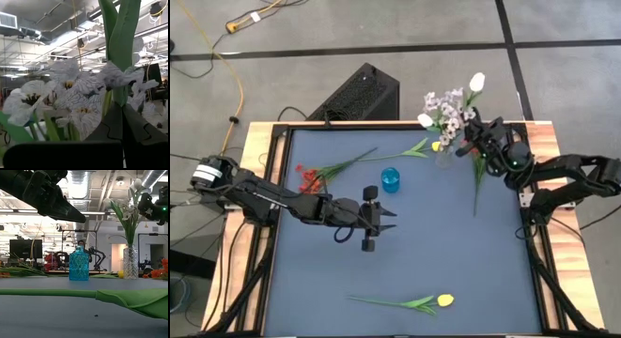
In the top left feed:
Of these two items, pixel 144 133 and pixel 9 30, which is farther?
pixel 9 30

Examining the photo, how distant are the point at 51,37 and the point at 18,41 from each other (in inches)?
40.68

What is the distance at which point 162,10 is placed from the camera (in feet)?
9.882

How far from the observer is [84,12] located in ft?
10.389

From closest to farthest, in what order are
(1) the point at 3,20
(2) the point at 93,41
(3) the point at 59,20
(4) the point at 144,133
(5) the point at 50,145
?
(5) the point at 50,145, (4) the point at 144,133, (1) the point at 3,20, (3) the point at 59,20, (2) the point at 93,41

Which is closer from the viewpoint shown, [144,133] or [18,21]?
[144,133]

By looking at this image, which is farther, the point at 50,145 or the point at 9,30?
the point at 9,30

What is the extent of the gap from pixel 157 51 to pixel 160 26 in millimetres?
752

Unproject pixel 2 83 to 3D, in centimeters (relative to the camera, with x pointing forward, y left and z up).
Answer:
(471.8, 231.8, 0.4)

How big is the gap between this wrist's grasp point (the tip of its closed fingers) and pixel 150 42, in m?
4.365

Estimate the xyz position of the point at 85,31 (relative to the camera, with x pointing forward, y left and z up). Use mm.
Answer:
(3662, -51, 1261)

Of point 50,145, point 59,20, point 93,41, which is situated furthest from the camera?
point 93,41

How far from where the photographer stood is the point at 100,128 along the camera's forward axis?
6.8 centimetres

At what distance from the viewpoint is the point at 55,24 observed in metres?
3.681

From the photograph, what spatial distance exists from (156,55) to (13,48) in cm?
392.8

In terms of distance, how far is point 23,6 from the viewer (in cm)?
299.1

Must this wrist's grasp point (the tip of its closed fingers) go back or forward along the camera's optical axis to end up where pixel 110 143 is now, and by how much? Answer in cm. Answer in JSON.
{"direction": "back", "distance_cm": 7.1}

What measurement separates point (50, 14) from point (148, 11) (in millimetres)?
2140

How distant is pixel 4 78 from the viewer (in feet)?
15.449

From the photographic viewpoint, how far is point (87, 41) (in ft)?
13.891

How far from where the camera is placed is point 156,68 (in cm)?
292.6

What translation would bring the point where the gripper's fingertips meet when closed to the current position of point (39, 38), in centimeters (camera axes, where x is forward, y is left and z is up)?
(378.1, 109.7, 113.2)

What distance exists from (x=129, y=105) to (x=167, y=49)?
446.5cm

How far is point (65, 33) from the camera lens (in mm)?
3732

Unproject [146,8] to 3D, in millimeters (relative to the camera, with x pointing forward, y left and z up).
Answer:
(3169, -1388, 1675)

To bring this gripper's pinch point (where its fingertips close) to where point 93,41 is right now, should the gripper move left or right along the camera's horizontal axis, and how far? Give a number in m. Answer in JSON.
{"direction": "right", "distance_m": 0.248}
